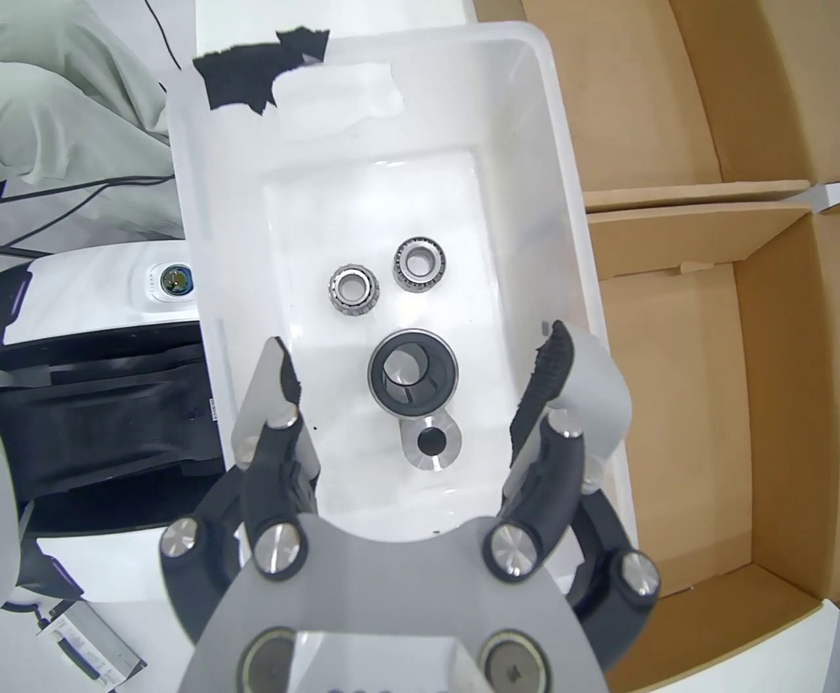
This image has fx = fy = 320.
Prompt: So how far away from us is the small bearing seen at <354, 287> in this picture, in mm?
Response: Depth: 238 mm.

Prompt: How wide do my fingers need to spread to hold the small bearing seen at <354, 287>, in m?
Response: I'd say 0.037 m.

